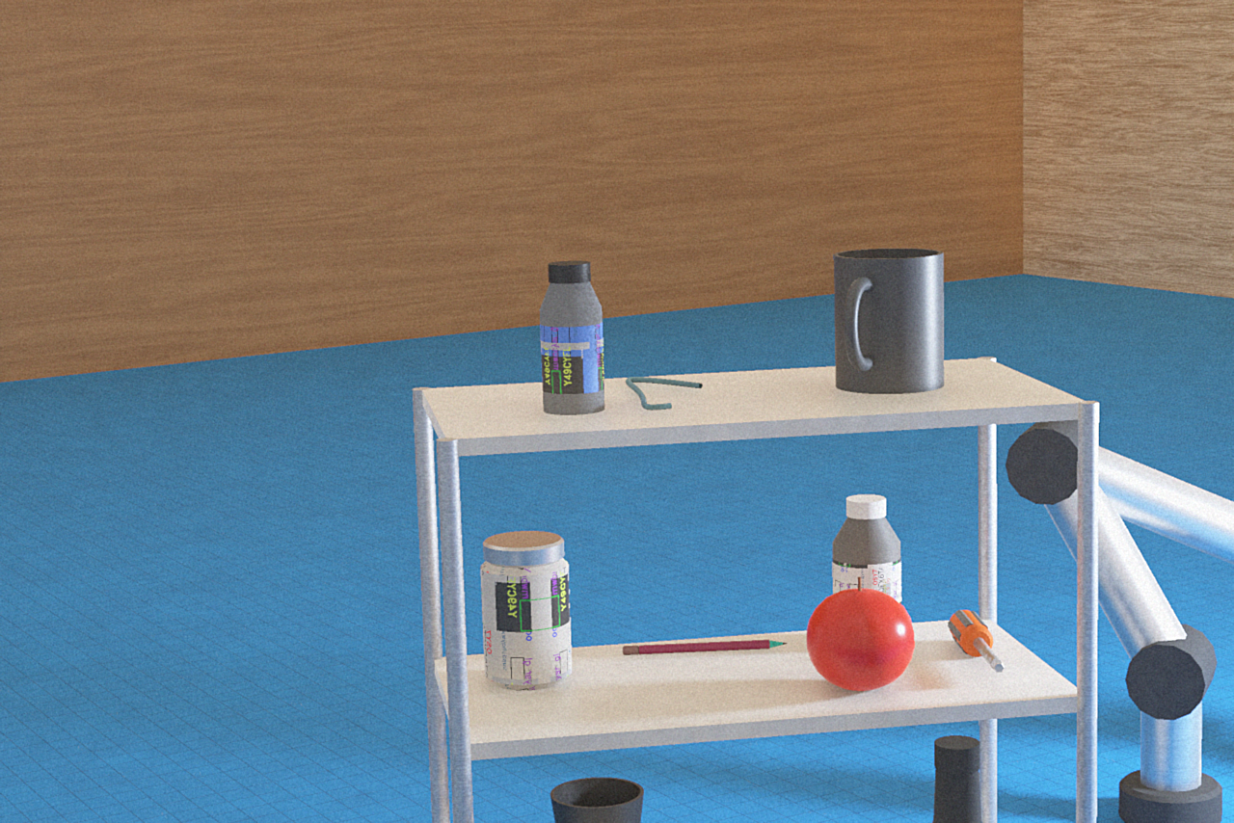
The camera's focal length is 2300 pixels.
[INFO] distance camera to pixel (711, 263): 5.7 m
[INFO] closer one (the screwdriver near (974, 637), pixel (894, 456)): The screwdriver near (974, 637)
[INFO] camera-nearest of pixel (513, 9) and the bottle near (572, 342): The bottle near (572, 342)
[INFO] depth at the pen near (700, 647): 1.8 m
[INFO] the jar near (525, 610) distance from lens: 1.7 m
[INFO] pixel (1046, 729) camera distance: 2.3 m
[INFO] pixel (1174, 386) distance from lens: 4.3 m
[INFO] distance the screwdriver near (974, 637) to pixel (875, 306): 0.3 m
